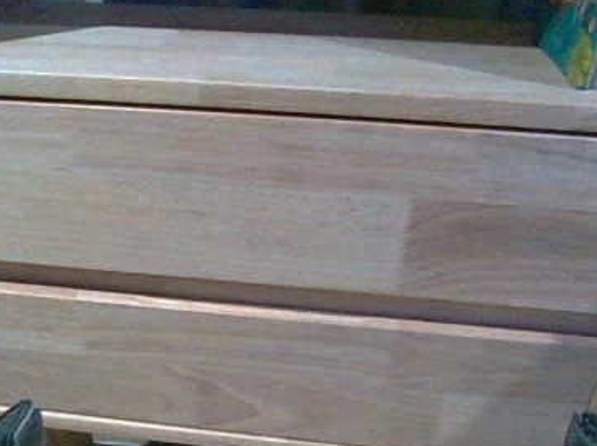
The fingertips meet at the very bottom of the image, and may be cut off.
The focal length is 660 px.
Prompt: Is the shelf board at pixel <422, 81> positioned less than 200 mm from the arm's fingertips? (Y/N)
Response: N

